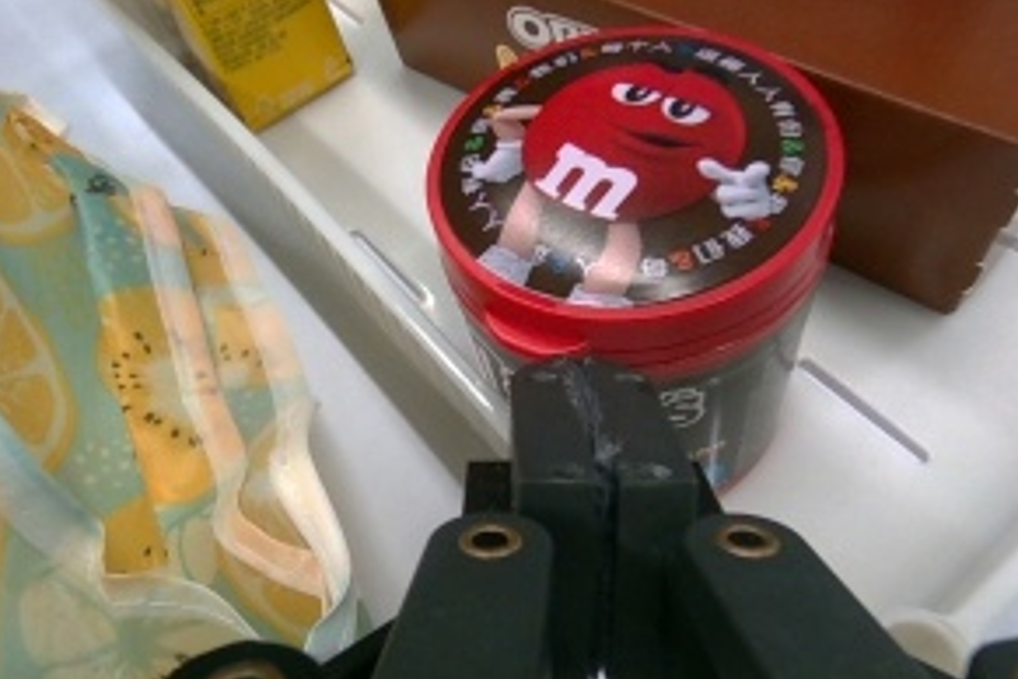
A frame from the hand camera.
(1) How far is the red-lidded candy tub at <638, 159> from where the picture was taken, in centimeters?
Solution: Approx. 11.4 cm
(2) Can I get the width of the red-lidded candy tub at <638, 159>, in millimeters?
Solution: Approx. 61 mm
